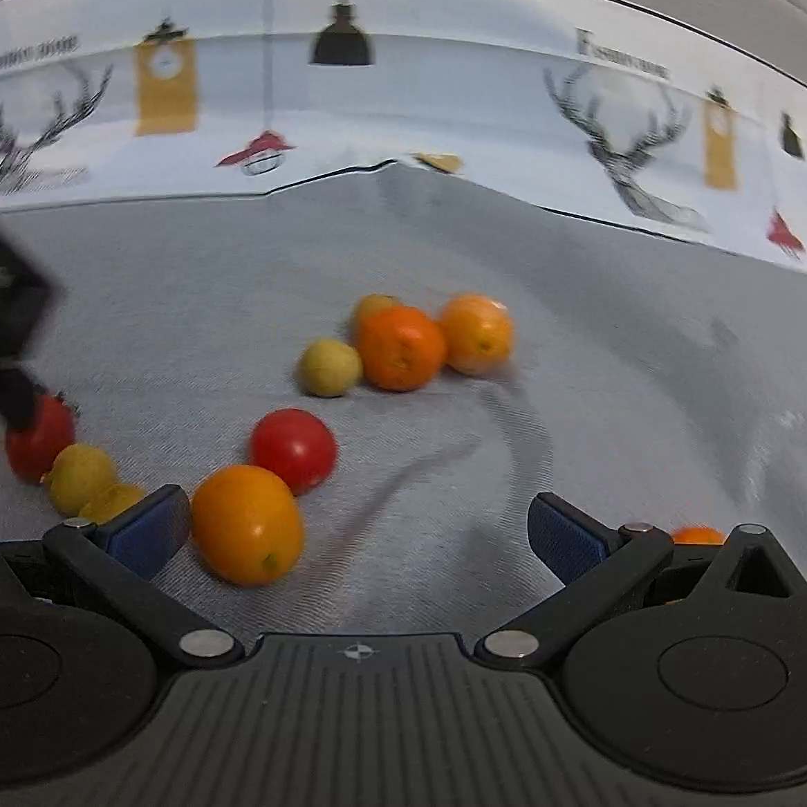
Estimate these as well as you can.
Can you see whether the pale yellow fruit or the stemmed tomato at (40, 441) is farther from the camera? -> Farther: the pale yellow fruit
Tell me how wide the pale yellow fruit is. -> Around 1.1 in across.
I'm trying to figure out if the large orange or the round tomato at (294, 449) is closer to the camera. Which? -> I'd say the large orange.
